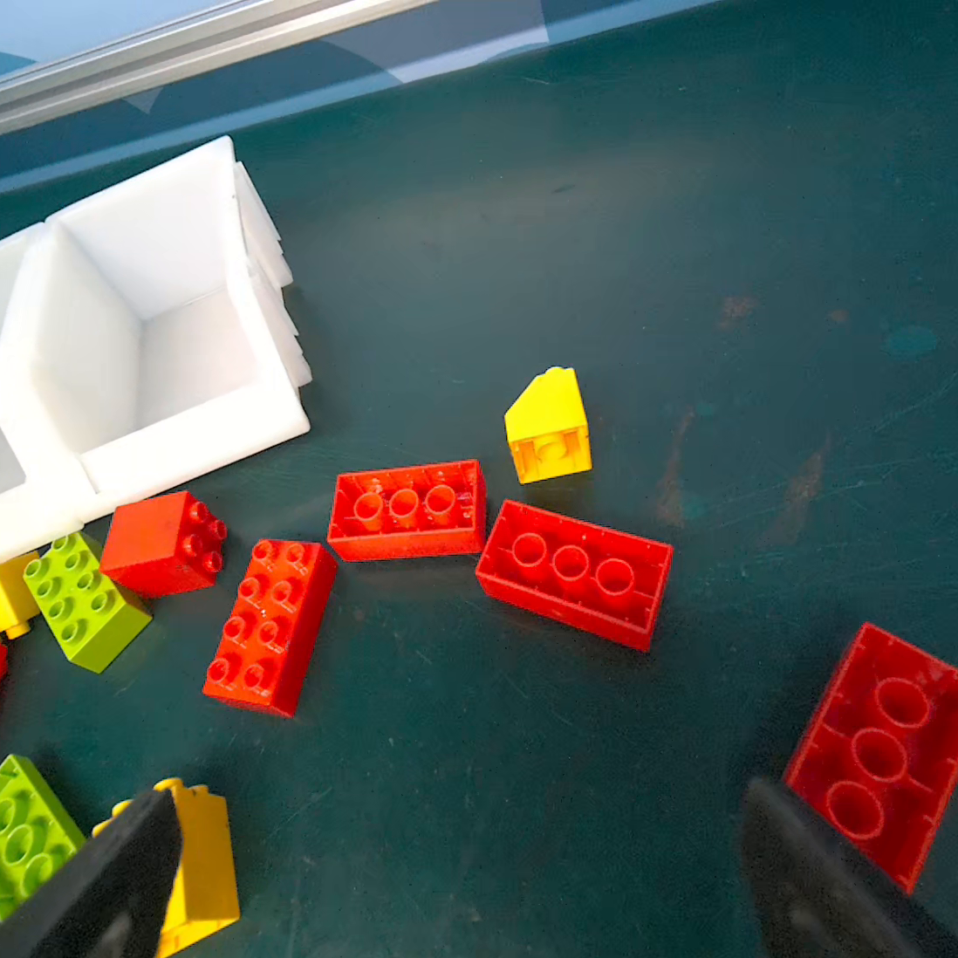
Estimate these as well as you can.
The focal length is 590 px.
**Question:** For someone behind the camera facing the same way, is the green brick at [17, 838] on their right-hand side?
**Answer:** No.

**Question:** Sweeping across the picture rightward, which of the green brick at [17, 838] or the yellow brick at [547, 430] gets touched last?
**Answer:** The yellow brick.

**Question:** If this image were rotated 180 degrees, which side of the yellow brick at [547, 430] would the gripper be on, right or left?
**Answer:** Right.

